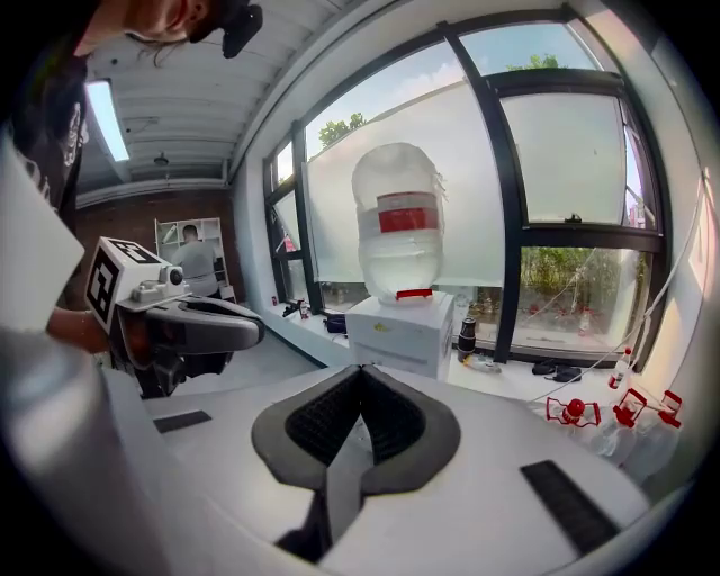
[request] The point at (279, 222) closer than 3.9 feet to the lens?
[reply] nope
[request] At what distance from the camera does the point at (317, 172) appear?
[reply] 4.8 feet
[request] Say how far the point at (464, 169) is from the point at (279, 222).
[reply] 7.5 feet
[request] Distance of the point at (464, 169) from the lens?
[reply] 2.4 feet
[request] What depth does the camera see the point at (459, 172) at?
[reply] 2.5 feet
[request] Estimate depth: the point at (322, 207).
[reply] 5.0 feet
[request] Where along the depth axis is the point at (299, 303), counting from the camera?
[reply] 5.5 feet
